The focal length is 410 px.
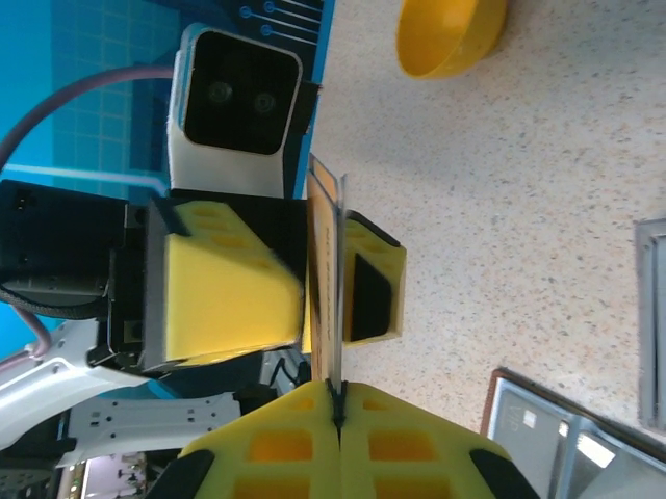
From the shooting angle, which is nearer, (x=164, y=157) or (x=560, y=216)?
(x=560, y=216)

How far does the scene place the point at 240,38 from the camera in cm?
15.1

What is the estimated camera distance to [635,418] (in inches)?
9.56

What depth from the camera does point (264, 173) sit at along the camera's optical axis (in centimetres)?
17.7

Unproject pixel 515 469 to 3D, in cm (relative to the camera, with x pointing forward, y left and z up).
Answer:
(5.7, -2.6, -3.1)

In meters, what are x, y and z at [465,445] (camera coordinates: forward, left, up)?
(0.063, -0.020, -0.030)

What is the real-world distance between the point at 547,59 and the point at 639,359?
8.75 inches

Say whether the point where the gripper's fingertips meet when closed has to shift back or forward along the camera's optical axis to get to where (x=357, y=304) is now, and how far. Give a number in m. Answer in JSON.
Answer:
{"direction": "forward", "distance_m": 0.040}

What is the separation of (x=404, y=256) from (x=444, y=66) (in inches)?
10.03

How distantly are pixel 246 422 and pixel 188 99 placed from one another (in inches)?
4.87

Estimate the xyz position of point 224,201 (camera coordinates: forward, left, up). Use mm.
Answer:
(165, 45, 21)

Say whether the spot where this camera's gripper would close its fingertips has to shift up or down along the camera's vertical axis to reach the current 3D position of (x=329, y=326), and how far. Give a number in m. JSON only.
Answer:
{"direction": "up", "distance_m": 0.019}

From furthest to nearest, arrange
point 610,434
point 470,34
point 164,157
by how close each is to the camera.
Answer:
point 164,157, point 470,34, point 610,434

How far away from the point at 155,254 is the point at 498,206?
300 millimetres

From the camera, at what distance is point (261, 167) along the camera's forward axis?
0.17m

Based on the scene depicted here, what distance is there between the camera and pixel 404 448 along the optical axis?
0.228 ft

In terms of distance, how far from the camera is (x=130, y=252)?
0.16 m

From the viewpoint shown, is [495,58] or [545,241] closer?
[545,241]

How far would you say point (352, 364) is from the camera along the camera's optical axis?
55.8 centimetres

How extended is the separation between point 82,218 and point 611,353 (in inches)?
12.58

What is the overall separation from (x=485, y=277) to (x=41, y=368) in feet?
1.18

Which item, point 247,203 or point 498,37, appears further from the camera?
point 498,37

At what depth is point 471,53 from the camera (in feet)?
1.08

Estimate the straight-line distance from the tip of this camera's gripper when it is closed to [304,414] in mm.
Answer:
20

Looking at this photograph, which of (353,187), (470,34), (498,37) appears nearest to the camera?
(470,34)

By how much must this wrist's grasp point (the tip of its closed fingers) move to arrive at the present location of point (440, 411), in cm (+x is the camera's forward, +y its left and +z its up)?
(30.2, -10.2, -11.9)

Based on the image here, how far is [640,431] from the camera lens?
0.787 feet
